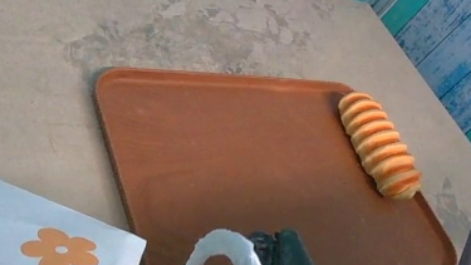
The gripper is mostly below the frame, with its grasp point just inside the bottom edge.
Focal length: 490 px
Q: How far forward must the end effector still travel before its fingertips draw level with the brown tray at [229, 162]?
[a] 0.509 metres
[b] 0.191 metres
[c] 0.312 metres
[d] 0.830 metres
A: c
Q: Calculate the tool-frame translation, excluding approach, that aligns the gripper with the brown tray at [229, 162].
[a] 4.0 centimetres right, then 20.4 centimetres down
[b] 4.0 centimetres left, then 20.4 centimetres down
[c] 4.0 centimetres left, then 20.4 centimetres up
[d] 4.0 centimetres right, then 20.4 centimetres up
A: b
